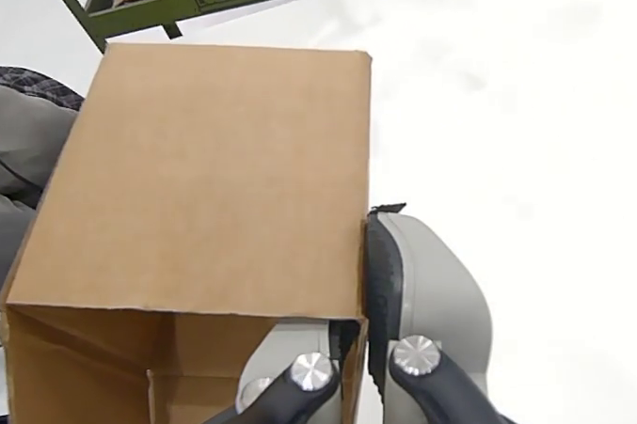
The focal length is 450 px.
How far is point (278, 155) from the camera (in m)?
0.11
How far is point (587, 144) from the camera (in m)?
0.37
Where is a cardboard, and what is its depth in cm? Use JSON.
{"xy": [202, 211], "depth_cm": 10.7}
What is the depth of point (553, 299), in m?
0.32
